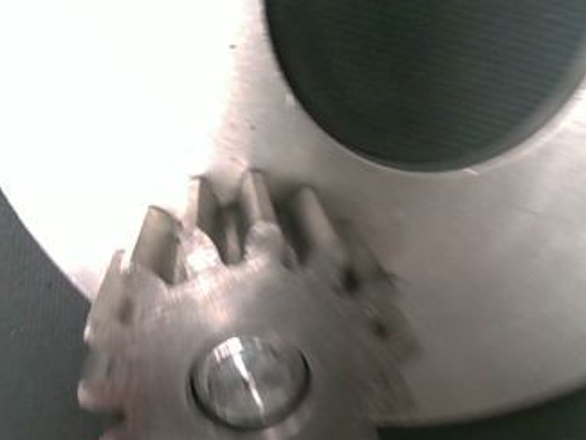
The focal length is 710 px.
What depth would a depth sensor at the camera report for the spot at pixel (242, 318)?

about 8.0cm

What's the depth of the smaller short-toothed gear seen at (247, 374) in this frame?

about 8.3cm

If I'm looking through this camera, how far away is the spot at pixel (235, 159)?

about 10.5cm

